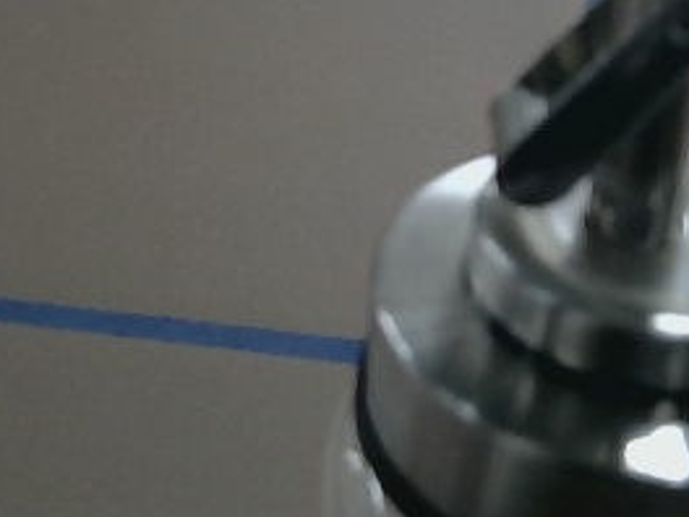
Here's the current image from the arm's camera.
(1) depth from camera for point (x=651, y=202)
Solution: Point (x=651, y=202) lies at roughly 114 millimeters from the camera.
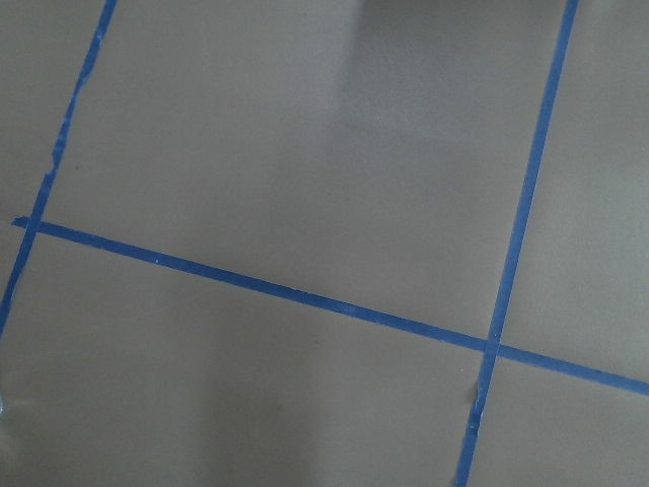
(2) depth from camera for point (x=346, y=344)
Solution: Point (x=346, y=344) lies at roughly 389 millimeters from the camera.
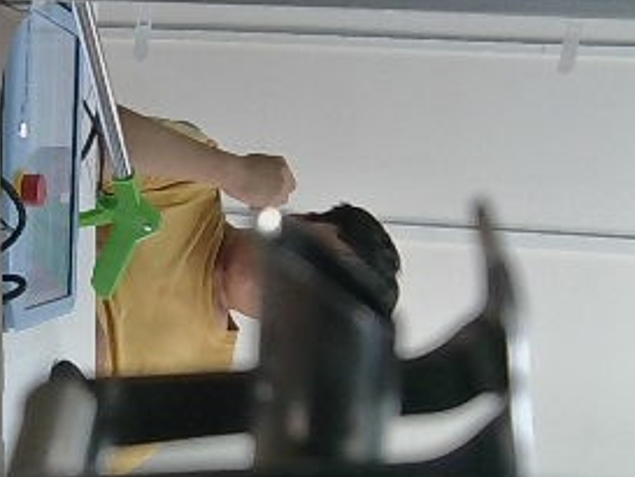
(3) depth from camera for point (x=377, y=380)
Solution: Point (x=377, y=380) lies at roughly 162 millimeters from the camera.
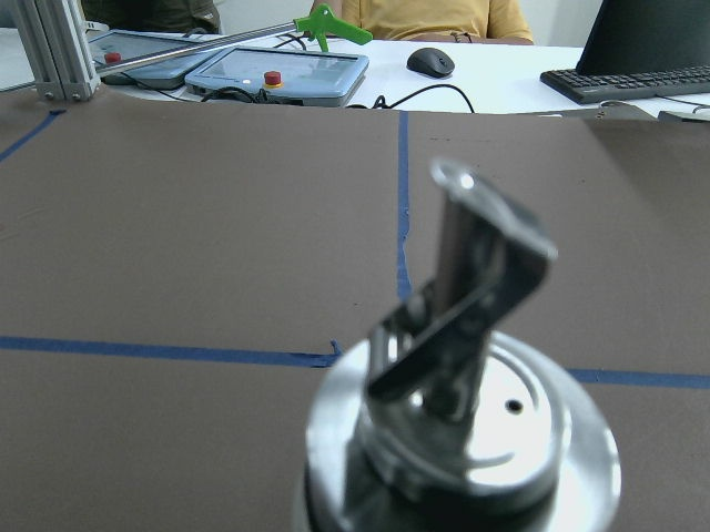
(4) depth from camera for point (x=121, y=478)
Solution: Point (x=121, y=478) lies at roughly 250 millimeters from the camera.
